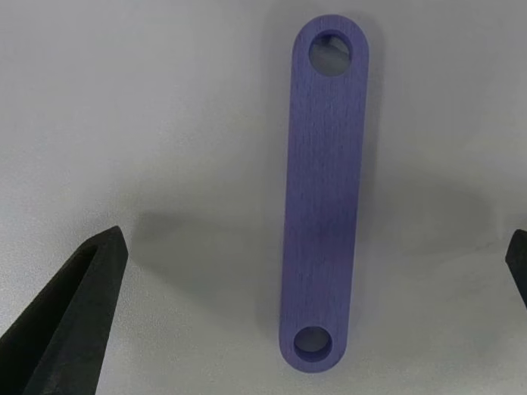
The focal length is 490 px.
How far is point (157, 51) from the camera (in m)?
0.122
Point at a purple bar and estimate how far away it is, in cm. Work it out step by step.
Position in the image: (322, 196)
Endpoints: (286, 191), (358, 196)
Span in the image = sqrt((358 - 286)**2 + (196 - 191)**2) = 72 px
Real span ~ 1.8 cm
Depth = focal length * real span / span in the image = 490 * 1.8 / 72 = 12.2 cm
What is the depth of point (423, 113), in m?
0.124
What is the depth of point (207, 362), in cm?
13.9
